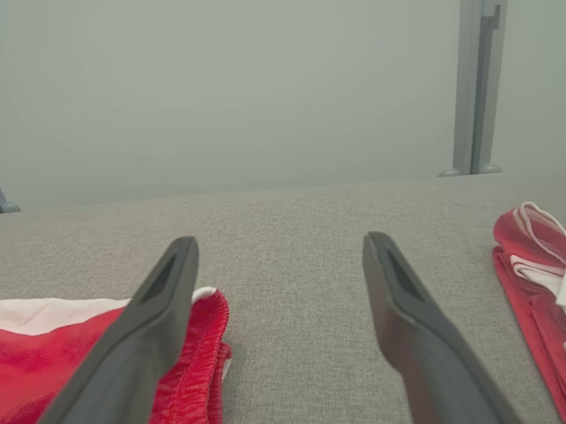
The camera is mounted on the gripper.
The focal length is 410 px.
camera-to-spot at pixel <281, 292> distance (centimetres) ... 30.4
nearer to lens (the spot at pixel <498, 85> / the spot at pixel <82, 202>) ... spot at pixel <498, 85>
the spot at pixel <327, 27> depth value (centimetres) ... 60.4
